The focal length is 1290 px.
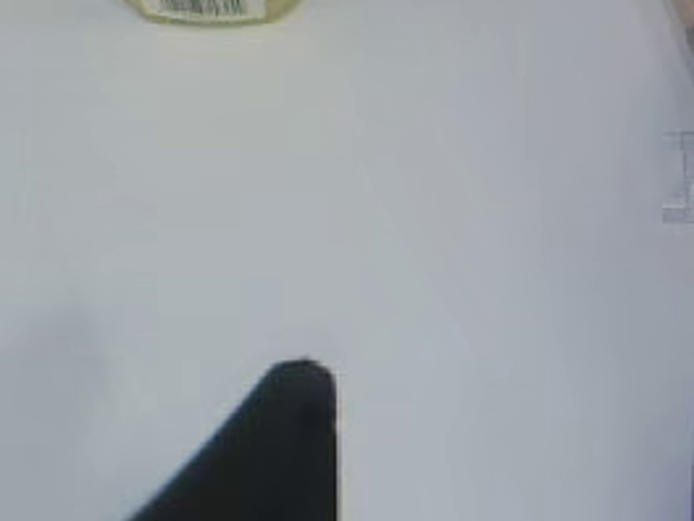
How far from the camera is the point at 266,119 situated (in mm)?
408

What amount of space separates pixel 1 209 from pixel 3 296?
0.026m

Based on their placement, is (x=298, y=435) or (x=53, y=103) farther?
(x=53, y=103)

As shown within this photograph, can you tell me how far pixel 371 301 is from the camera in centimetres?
39.4

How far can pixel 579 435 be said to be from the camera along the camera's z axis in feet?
1.261

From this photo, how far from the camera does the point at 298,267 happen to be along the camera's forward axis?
0.397 meters

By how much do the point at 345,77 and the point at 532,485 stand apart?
13.8cm

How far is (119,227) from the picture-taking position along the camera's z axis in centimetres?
40.1

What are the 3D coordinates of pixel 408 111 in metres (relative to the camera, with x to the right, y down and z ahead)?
(0.019, -0.047, 0.408)

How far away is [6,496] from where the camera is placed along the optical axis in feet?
1.258

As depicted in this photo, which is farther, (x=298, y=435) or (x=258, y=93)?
(x=258, y=93)

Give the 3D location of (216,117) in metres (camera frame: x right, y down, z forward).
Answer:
(-0.041, -0.045, 0.408)

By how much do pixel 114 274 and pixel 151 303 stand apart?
14 millimetres

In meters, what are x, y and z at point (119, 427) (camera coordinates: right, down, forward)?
(-0.064, 0.046, 0.387)

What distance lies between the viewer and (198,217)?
40.1 cm

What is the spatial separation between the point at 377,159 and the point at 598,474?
116 millimetres

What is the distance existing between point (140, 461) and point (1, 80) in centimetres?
12.5

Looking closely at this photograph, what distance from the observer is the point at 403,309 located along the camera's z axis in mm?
394

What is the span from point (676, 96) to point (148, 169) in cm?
16.9

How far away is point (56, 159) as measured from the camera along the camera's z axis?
406 mm
